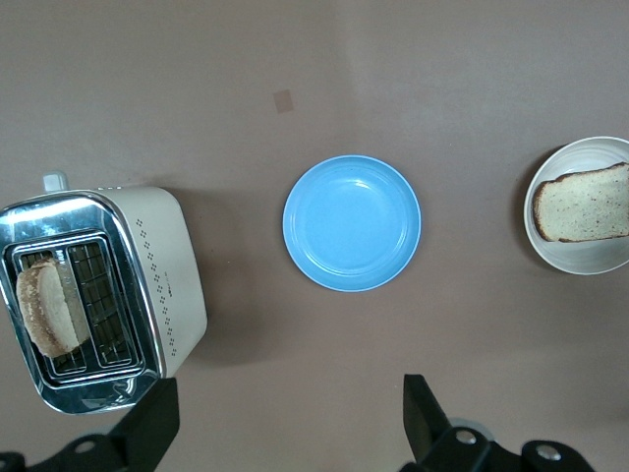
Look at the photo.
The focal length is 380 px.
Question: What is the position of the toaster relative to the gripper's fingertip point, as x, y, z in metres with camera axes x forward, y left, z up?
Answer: (0.234, 0.198, 0.061)

